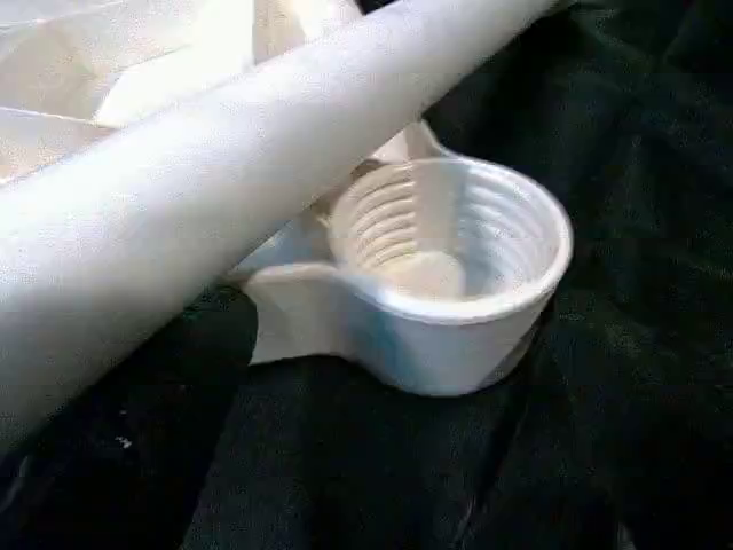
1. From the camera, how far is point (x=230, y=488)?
0.117 metres
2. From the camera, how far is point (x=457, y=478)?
0.109 metres
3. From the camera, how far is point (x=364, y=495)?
0.108 metres
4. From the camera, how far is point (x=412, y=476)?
0.110 metres
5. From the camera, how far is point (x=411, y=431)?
0.116 metres
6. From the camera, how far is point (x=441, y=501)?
0.107 metres
